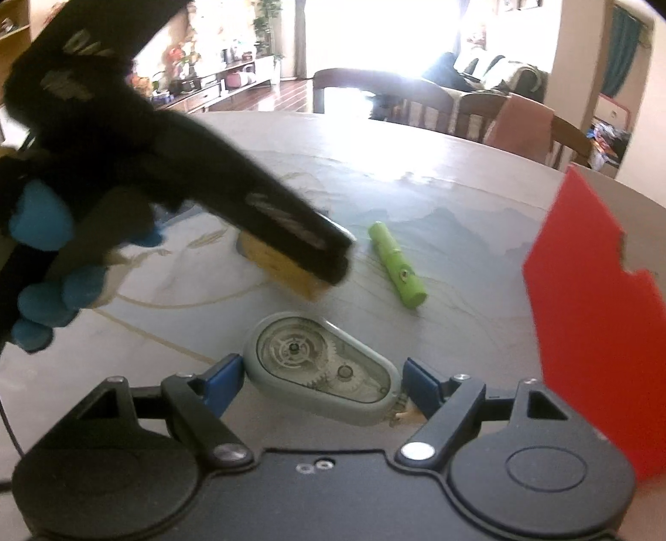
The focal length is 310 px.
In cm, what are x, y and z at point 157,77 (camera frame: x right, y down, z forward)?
(-163.0, -185.3, 226.7)

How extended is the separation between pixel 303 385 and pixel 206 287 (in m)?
0.147

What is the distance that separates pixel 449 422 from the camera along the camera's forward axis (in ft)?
0.218

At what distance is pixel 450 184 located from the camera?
35.7 cm

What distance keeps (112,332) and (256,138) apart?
0.356 meters

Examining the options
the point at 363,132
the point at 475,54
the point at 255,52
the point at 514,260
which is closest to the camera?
the point at 514,260

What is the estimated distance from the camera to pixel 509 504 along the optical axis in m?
0.036

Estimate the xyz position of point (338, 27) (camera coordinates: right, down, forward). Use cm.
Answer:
(10.4, -348.9, 358.2)

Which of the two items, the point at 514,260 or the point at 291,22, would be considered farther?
the point at 291,22

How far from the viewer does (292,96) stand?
346.9 centimetres

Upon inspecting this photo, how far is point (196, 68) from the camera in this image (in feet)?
8.419

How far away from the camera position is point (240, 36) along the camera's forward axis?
303.0 cm

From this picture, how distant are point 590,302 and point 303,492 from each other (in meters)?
0.197

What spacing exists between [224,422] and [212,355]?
0.156 feet

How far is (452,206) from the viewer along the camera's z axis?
0.321m

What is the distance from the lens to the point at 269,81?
3836mm

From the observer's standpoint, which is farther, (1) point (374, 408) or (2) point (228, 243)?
(2) point (228, 243)

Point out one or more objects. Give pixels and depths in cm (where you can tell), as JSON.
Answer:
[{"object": "box", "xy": [285, 268]}, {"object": "grey correction-tape dispenser", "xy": [321, 377], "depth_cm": 12.3}]
